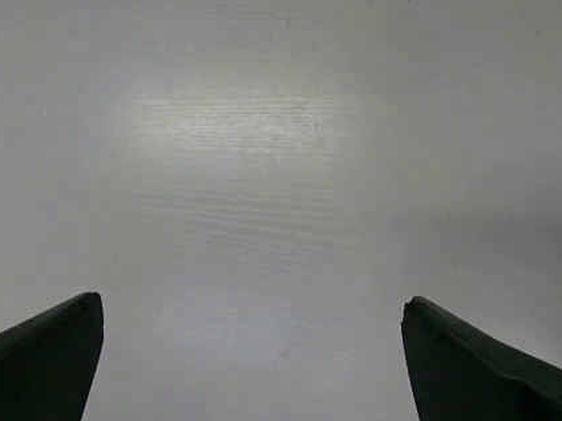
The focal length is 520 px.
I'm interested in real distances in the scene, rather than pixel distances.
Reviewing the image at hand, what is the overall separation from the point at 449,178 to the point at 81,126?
0.256m

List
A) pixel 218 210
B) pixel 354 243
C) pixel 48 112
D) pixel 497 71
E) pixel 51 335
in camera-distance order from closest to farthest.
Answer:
1. pixel 51 335
2. pixel 497 71
3. pixel 354 243
4. pixel 218 210
5. pixel 48 112

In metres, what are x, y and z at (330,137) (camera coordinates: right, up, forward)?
(0.029, 0.044, 0.319)

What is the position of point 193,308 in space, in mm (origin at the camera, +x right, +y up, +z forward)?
(-63, -71, 370)

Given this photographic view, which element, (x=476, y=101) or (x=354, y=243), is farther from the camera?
(x=354, y=243)

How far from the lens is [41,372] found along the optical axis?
0.353ft

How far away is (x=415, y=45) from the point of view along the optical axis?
0.296m

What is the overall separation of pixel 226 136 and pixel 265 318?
124 millimetres

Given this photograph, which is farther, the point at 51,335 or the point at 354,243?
the point at 354,243

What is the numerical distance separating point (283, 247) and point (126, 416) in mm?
201

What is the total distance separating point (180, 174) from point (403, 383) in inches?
7.92

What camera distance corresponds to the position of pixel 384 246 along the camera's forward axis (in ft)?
1.046

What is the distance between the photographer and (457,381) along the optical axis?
10.4 centimetres

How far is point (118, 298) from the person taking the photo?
39.1 centimetres

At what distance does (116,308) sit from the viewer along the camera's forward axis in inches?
15.48

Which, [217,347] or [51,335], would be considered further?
[217,347]

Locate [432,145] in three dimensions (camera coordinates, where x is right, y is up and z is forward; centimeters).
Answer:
(8.6, 3.7, 30.1)

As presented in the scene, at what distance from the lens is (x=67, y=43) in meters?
0.370

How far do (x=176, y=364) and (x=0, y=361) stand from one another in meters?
0.306

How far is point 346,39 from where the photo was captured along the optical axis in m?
0.308

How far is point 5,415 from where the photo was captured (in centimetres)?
9.3

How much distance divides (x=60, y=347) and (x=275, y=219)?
0.227m

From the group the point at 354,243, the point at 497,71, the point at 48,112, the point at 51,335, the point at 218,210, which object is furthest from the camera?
the point at 48,112
